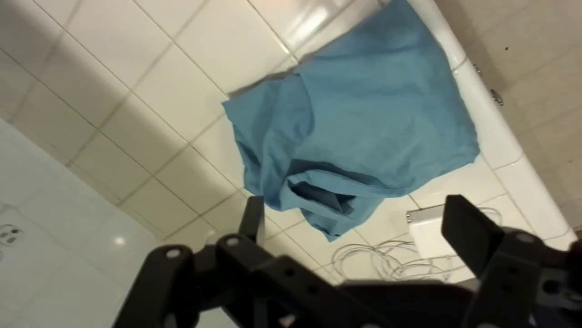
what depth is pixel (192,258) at Depth: 0.108 m.
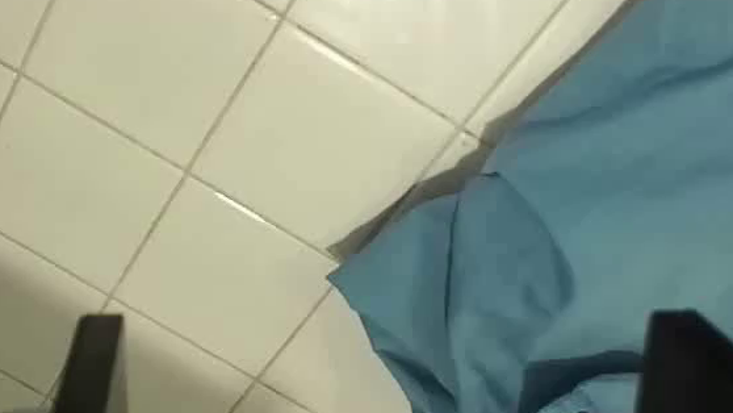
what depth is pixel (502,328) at Depth: 0.516 m.
